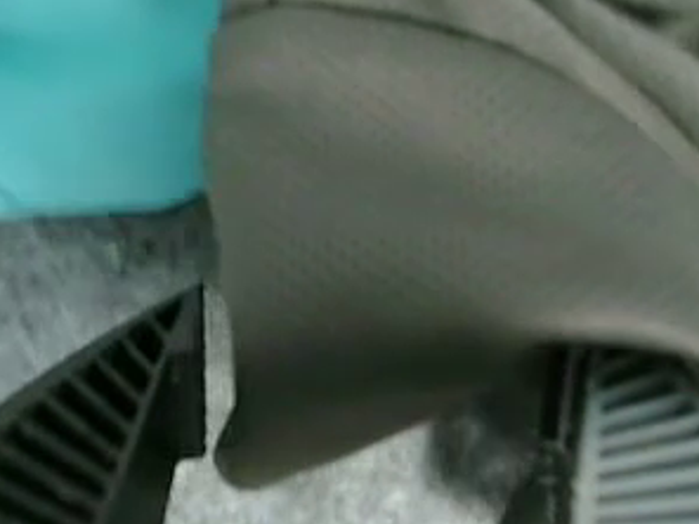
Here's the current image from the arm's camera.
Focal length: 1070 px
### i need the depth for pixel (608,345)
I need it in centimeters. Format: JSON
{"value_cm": 11.6}

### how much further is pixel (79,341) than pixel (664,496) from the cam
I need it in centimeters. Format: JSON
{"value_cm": 5.7}

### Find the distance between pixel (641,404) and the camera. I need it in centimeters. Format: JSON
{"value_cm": 10.9}

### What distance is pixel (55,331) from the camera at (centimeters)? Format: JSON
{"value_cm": 15.3}

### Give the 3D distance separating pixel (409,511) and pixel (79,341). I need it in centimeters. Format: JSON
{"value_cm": 5.2}

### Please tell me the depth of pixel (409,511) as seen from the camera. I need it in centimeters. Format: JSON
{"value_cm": 15.4}

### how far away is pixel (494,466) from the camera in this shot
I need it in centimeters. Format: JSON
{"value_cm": 15.7}

